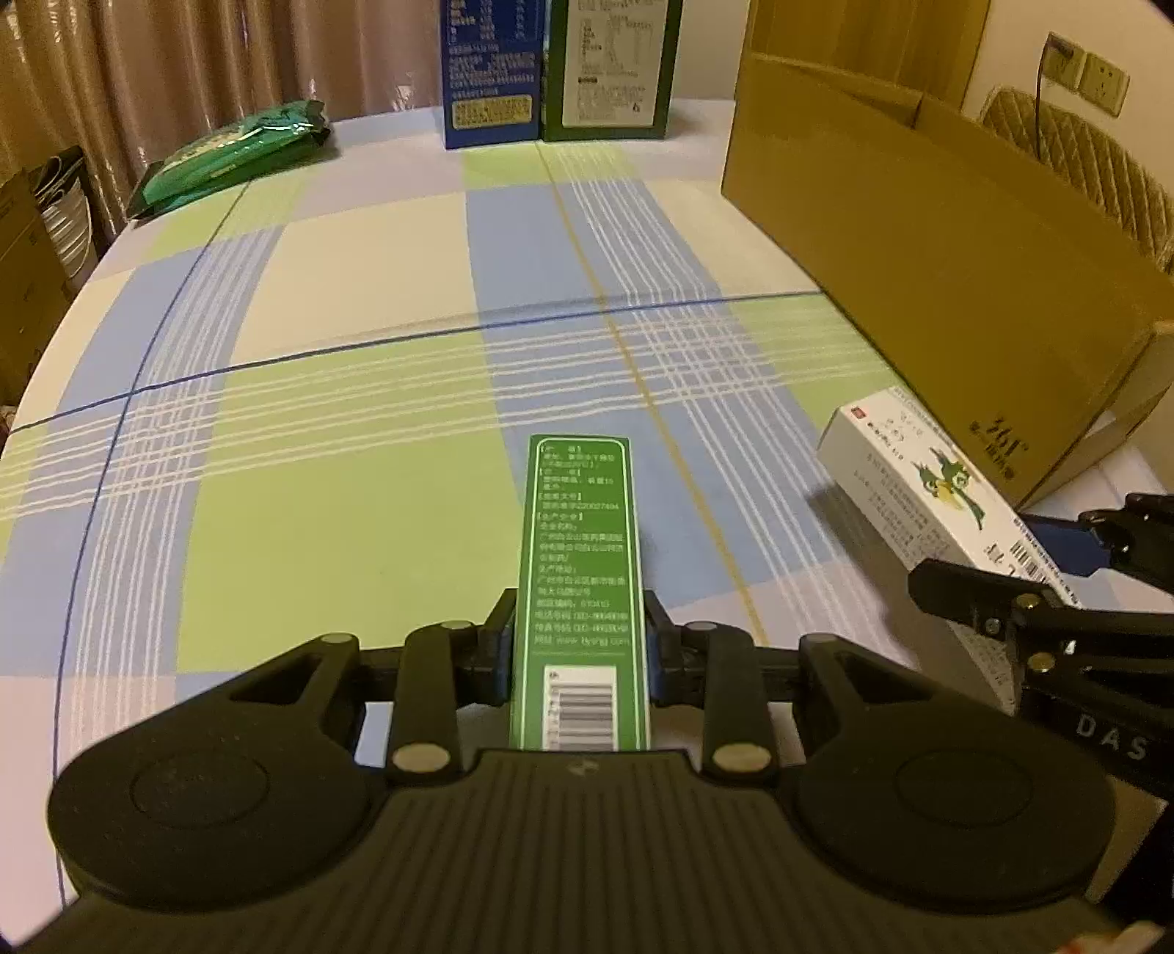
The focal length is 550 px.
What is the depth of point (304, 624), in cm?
17.7
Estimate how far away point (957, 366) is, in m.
0.234
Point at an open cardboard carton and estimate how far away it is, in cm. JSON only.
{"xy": [954, 264], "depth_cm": 21.6}
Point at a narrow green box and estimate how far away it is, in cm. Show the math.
Location: (583, 559)
Opposite edges: (518, 592), (642, 592)
Apparent size = 642 - 518 = 124 px
True size ≈ 2.8 cm
Depth = focal length * true size / apparent size = 550 * 2.8 / 124 = 12.4 cm
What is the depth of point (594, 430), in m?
0.242
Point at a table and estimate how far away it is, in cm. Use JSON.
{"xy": [331, 366], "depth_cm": 26.0}
